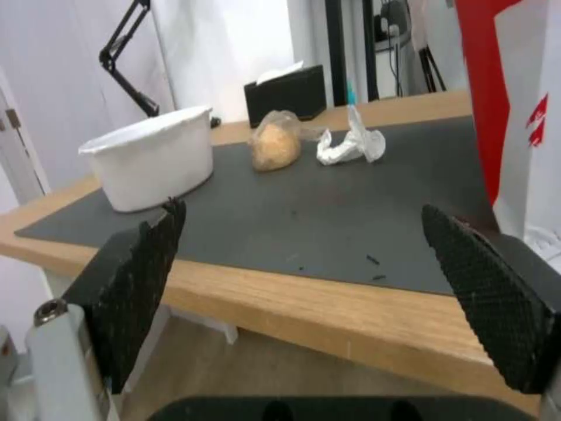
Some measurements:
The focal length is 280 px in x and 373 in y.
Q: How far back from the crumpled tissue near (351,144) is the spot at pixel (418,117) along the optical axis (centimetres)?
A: 13.8 centimeters
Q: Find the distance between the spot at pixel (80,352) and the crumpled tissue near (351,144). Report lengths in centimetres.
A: 41.3 centimeters
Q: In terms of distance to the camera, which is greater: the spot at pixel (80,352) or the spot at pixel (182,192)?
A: the spot at pixel (182,192)
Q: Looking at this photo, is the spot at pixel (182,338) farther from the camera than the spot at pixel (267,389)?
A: yep
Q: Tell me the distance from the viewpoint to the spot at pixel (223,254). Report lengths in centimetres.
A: 31.8 centimeters
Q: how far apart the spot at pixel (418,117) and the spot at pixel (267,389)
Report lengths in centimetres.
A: 83.3 centimeters
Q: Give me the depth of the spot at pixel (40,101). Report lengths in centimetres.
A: 96.7 centimeters
